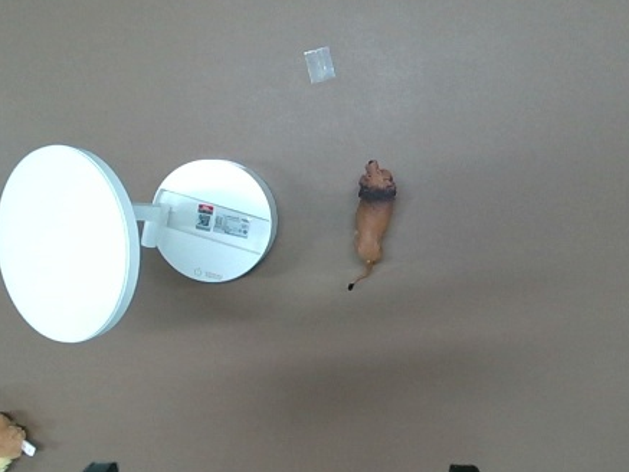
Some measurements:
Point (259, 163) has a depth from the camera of 55.2 centimetres.
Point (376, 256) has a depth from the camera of 51.7 centimetres.
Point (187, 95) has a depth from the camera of 55.0 centimetres.
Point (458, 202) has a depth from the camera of 54.1 centimetres.
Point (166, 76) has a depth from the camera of 55.0 centimetres.
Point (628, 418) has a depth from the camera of 55.1 centimetres.
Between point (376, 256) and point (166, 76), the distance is 26.7 centimetres.
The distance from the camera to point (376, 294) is 55.8 centimetres.
